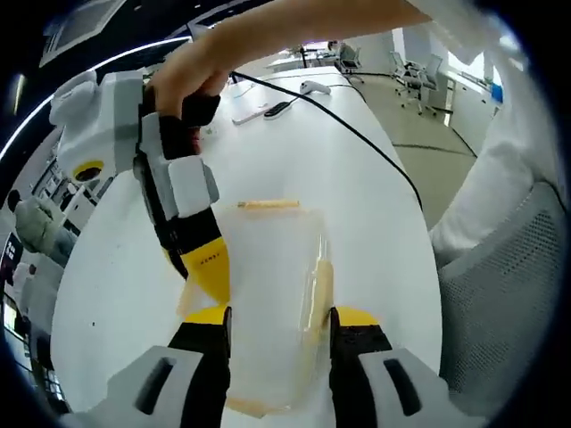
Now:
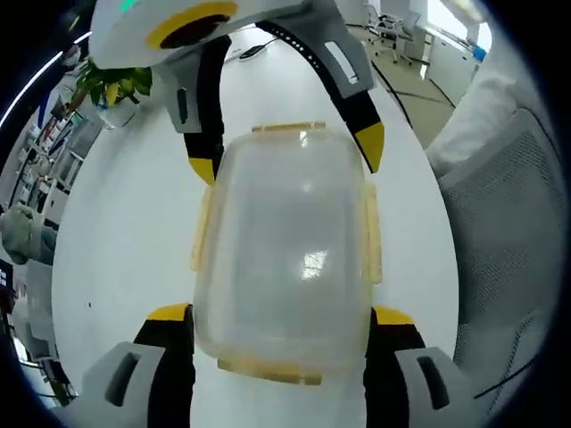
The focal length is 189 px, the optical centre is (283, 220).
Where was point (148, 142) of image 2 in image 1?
hidden
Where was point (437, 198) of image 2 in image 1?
[431, 296]
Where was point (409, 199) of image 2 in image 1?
[398, 301]
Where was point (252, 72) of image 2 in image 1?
[269, 135]
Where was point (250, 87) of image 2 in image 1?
[263, 155]
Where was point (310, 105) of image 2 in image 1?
[315, 185]
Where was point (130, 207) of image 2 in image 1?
[140, 255]
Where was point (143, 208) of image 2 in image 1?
[151, 261]
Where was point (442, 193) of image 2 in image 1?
[439, 289]
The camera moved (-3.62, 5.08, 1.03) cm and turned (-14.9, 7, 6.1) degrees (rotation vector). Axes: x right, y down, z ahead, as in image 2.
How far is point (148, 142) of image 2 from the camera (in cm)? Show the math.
Same point in image 1: hidden, so can't triangulate
Estimated depth ≈ 32.3 cm
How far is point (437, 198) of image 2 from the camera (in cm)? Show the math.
Same point in image 1: (431, 296)
Lens distortion: too large to triangulate
Estimated depth ≈ 16.8 cm
